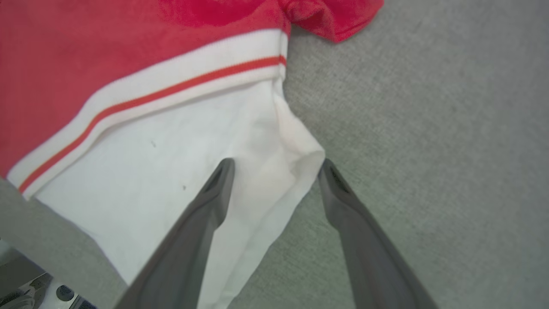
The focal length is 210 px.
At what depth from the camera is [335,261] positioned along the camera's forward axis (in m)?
0.12

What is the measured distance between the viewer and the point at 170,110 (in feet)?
0.35

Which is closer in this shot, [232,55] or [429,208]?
[232,55]

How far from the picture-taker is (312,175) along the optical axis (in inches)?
4.21

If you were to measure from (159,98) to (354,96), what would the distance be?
100mm

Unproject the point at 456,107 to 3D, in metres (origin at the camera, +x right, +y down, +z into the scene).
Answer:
(0.107, -0.026, 0.119)

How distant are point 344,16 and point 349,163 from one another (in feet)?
0.25

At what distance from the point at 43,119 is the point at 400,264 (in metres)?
0.17

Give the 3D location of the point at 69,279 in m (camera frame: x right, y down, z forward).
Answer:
(-0.122, 0.076, 0.117)

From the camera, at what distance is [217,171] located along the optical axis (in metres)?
0.10

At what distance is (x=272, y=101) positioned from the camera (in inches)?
3.98

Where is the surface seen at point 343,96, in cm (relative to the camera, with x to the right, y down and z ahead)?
(3.8, -3.0, 11.3)

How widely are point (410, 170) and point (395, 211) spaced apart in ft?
0.08

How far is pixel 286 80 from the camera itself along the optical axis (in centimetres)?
11.0

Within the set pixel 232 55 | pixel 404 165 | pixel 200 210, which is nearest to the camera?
pixel 200 210

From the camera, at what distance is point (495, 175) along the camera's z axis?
0.404 feet

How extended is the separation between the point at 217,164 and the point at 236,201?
2.2 centimetres

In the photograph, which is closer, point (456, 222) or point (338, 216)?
point (338, 216)

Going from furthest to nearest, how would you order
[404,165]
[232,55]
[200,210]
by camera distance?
1. [404,165]
2. [232,55]
3. [200,210]

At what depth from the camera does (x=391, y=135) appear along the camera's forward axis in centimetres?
11.6

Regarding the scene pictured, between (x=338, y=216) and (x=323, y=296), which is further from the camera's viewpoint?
(x=323, y=296)

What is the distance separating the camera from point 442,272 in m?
0.12

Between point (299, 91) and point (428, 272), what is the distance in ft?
0.43
